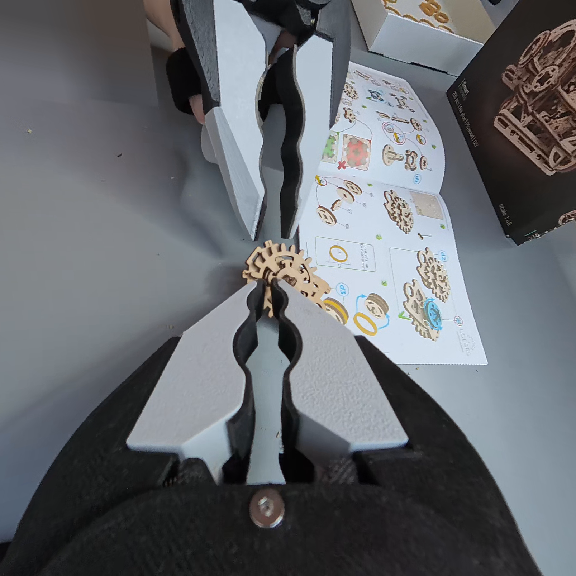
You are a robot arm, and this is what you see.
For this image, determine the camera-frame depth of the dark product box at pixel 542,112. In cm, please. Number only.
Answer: 26.3
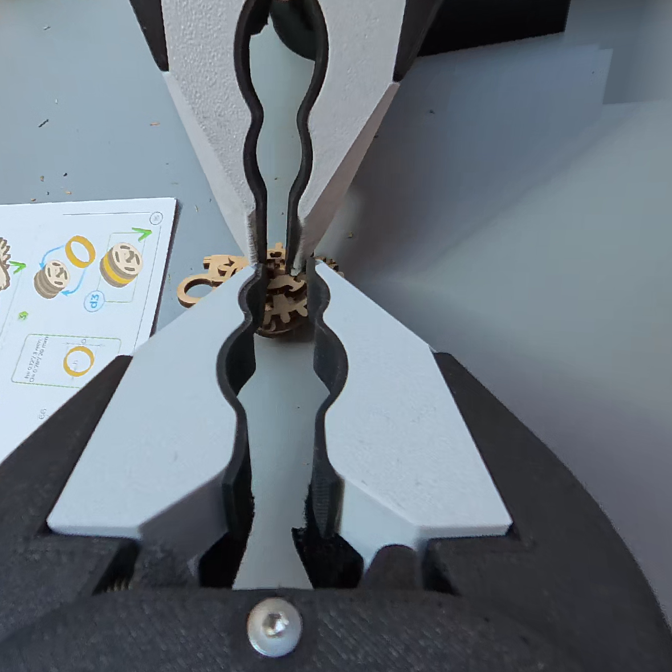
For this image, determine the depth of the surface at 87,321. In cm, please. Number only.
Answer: 18.6
